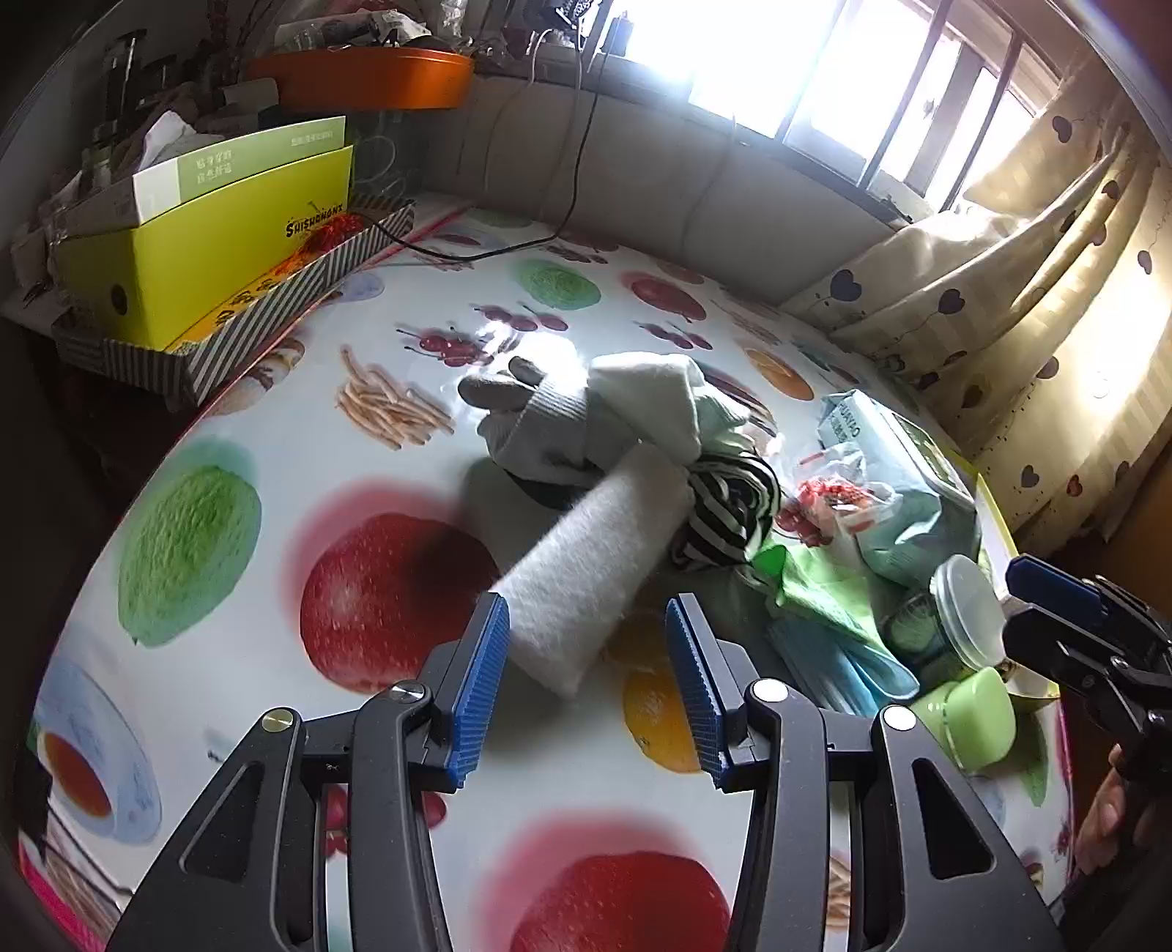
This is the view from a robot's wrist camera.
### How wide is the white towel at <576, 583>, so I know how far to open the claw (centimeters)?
4

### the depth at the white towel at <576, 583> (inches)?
6

